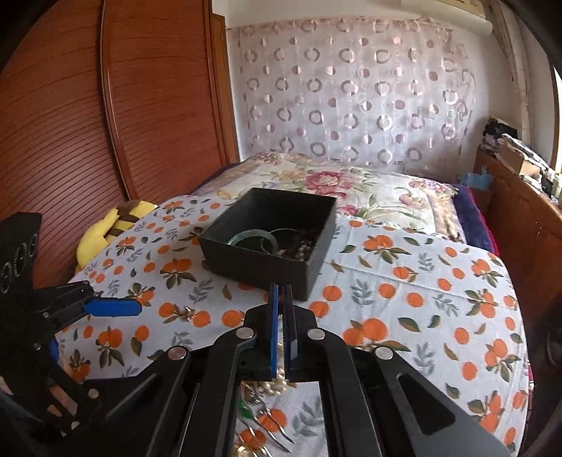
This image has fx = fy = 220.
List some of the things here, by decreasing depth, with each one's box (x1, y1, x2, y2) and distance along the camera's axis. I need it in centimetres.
yellow plush toy: [76, 200, 157, 272], 53.4 cm
black box: [198, 188, 336, 300], 31.9 cm

